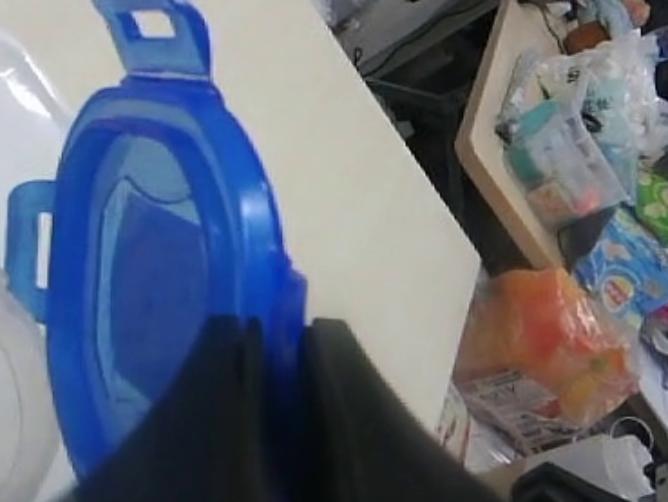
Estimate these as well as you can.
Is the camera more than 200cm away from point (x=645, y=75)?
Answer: nope
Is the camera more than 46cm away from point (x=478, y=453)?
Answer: yep
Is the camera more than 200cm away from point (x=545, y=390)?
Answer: nope
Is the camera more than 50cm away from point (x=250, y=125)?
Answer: yep
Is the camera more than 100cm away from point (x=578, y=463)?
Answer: nope
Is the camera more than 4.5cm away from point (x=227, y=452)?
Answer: yep
